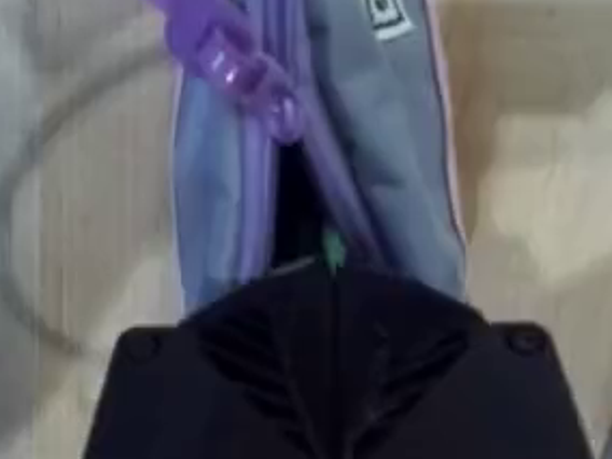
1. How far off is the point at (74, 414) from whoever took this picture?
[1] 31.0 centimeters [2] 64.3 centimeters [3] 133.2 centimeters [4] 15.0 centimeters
[1] 31.0 centimeters
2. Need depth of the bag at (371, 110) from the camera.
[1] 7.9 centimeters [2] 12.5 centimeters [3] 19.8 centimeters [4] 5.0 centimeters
[3] 19.8 centimeters
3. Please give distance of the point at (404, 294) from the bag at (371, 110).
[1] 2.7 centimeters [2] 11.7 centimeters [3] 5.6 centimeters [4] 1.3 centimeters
[3] 5.6 centimeters
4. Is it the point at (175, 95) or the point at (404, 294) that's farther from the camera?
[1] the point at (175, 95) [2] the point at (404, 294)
[1] the point at (175, 95)
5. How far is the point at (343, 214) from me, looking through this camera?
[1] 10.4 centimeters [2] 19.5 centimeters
[2] 19.5 centimeters
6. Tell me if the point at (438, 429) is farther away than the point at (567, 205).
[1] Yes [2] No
[2] No
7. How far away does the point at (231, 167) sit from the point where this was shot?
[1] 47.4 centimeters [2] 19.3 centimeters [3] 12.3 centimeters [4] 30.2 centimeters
[2] 19.3 centimeters
